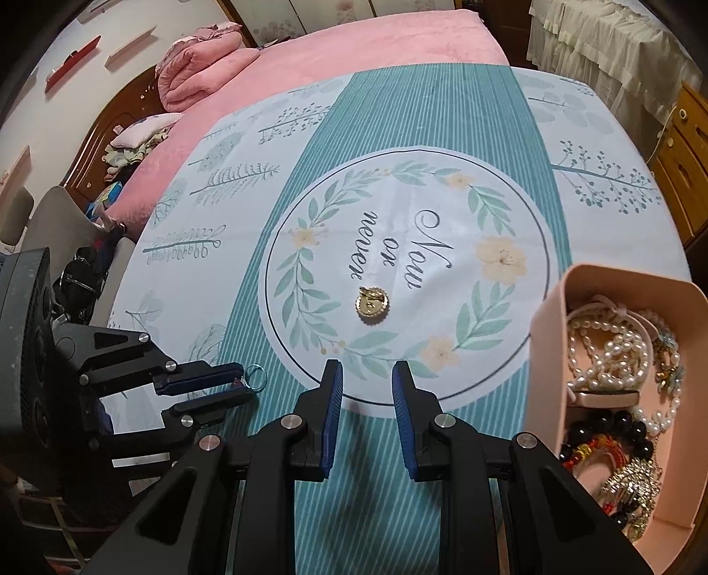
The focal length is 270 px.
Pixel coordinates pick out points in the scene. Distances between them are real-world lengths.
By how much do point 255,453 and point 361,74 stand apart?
1.469 feet

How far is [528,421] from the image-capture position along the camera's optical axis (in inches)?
4.33

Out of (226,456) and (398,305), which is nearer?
(226,456)

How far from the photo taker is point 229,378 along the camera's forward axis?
15.1cm

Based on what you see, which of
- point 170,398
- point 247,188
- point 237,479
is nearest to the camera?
point 237,479

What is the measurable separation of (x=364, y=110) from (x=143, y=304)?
34.1 cm

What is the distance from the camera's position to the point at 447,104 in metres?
0.22

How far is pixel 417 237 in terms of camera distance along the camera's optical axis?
17.0 cm

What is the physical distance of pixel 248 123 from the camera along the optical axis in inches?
12.93

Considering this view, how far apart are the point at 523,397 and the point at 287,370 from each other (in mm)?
140

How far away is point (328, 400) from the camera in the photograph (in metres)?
0.09

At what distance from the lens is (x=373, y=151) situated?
214mm

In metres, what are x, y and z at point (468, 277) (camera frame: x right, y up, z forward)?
(0.061, 0.016, 0.151)

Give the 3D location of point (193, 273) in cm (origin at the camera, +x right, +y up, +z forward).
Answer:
(-16.7, 3.0, 22.6)

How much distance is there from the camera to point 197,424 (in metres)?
0.12

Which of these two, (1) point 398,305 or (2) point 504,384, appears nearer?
(2) point 504,384

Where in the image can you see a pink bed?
(354, 48)

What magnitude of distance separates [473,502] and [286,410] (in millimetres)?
130
